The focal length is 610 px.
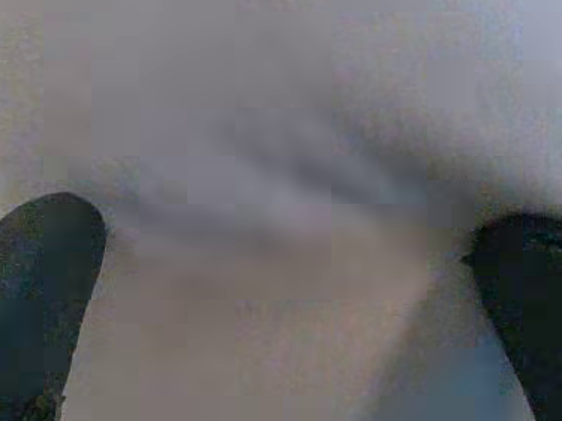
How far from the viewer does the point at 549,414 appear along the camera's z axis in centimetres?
8.2

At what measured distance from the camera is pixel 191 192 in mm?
95

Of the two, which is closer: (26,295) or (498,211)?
(26,295)

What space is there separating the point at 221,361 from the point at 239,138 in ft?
0.12

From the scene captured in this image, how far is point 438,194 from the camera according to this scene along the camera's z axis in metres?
0.09

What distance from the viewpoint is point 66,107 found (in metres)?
0.09

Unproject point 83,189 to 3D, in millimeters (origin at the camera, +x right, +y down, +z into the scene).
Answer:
(-33, -3, 99)

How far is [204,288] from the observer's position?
0.10m

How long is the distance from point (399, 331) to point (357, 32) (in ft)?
0.16

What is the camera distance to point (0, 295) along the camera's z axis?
0.07 metres

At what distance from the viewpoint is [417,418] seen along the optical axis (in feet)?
0.33

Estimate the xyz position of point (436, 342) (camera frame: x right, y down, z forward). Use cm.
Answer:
(2.5, 2.1, 10.1)

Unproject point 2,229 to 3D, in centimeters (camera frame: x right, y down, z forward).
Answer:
(-4.1, 0.3, 8.6)

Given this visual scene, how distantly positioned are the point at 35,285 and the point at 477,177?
6.1cm

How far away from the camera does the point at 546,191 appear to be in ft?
0.29

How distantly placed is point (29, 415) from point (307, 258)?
0.05 m

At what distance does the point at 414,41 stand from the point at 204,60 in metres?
0.03

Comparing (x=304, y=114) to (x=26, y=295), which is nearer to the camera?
(x=26, y=295)

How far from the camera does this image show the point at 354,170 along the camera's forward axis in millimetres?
91
